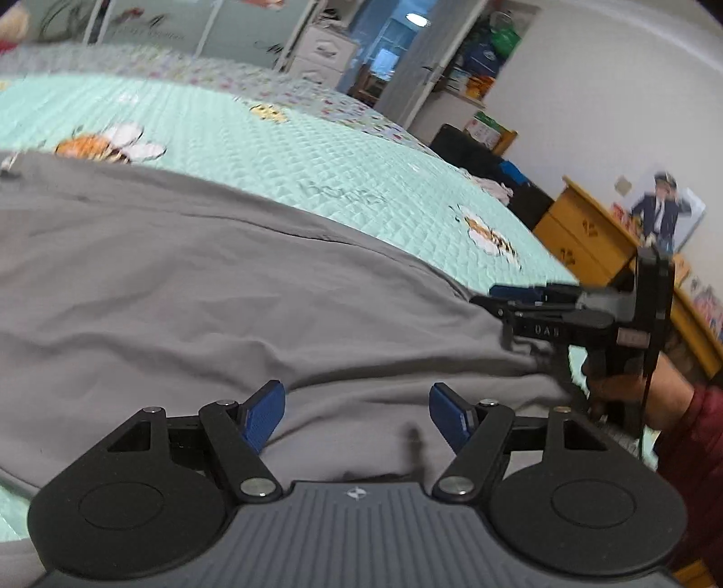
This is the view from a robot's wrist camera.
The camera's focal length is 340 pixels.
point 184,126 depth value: 0.33 m
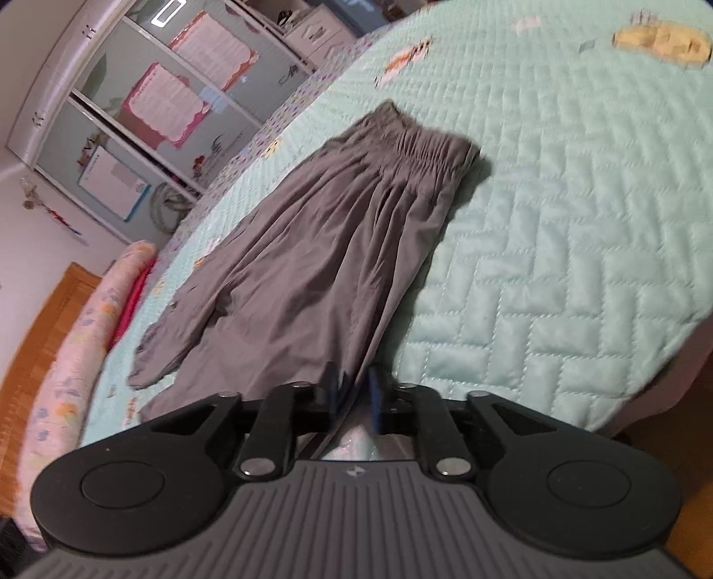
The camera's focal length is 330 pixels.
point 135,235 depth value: 2.45 m
